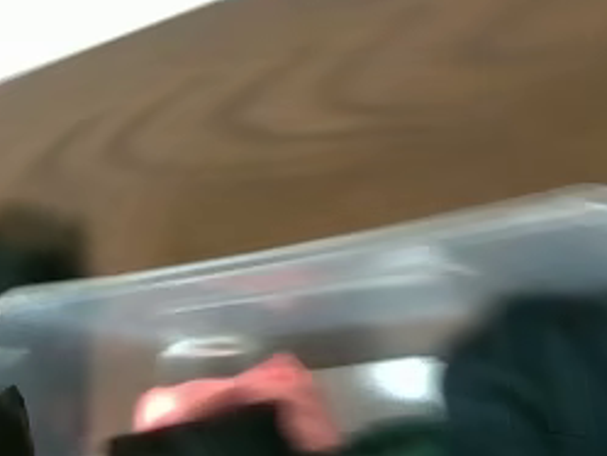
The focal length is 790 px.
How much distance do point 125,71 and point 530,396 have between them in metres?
0.456

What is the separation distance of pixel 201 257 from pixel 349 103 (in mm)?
155

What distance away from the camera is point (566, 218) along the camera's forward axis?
295 millimetres

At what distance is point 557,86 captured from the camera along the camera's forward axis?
0.448 metres

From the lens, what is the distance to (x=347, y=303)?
0.431 meters

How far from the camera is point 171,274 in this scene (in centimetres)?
41.1

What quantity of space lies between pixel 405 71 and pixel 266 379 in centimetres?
21.3

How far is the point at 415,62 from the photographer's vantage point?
0.512 metres

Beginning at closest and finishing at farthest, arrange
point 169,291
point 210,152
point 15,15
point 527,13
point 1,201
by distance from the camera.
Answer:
point 169,291 < point 527,13 < point 210,152 < point 15,15 < point 1,201

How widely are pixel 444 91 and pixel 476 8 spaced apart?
58 mm

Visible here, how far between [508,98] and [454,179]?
5.9 cm

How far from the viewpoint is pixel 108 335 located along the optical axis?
1.695 feet

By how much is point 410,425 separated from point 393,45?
0.822 feet

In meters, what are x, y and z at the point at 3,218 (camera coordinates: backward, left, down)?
(-0.733, 0.256, -0.011)

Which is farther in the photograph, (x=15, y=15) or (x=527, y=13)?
(x=15, y=15)

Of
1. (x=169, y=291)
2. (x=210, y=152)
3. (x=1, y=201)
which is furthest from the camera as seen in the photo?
(x=1, y=201)

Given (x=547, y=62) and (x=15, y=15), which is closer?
(x=547, y=62)

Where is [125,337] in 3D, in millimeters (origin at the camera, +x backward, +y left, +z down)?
(-526, 108, 68)

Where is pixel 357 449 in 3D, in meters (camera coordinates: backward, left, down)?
(-0.425, -0.030, 0.116)

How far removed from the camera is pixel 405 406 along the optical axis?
458 mm

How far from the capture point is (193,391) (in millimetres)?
494

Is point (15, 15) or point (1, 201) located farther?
point (1, 201)

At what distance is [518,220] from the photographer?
1.007ft
